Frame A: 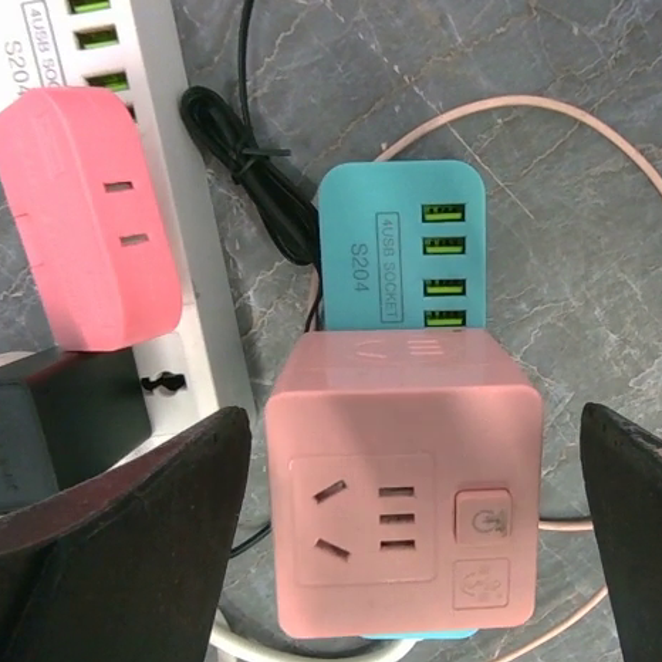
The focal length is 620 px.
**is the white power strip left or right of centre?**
left

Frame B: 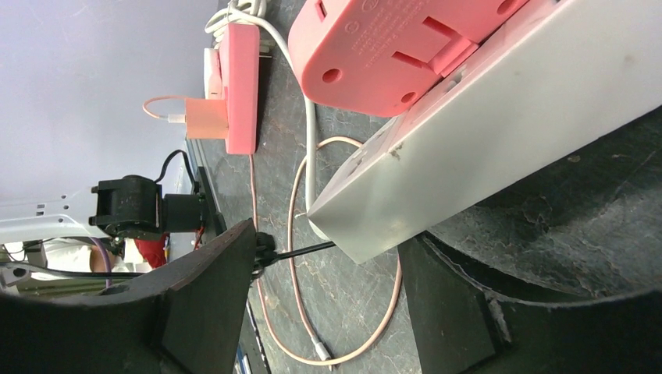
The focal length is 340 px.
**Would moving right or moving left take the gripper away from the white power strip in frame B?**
left

